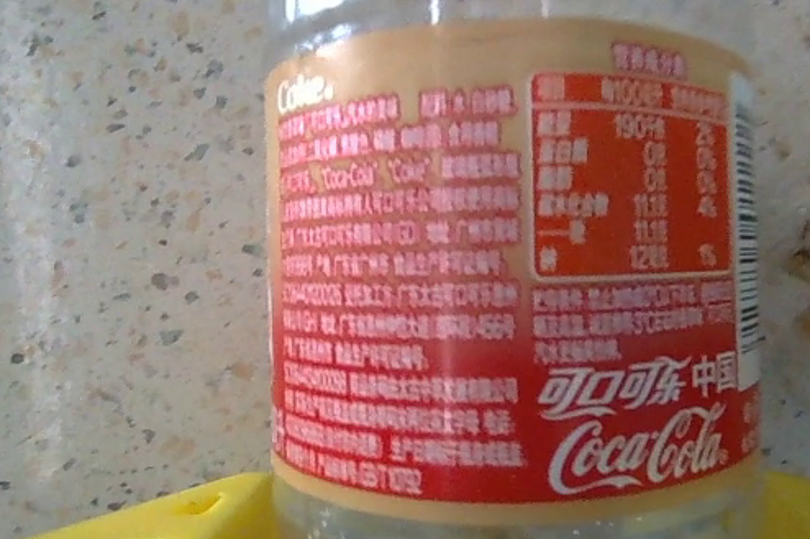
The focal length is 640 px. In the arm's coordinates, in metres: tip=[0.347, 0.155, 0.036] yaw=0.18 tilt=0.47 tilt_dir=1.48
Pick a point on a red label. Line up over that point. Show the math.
Red label: at (505, 261)
Where the gripper would land: (508, 503)
Gap right in the picture ≈ -0.005 m
Gap up in the picture ≈ 0.035 m
Picture right, in the arm's axes = (cos(yaw), sin(yaw)) = (cos(0.18), sin(0.18)) = (0.984, 0.179)
Picture up, in the arm's axes = (-sin(yaw), cos(yaw)) = (-0.179, 0.984)
Move = gap right × picture right + gap up × picture up = -0.005 × (0.984, 0.179) + 0.035 × (-0.179, 0.984) = (-0.011, 0.034) m
New position = tip + move = (0.347, 0.155) + (-0.011, 0.034) = (0.336, 0.189) m
Distance to move = √((-0.011)² + 0.034²) = 0.036 m
Lined up before the move (within 0.02 m)? 0.036 ≥ 0.02, so no
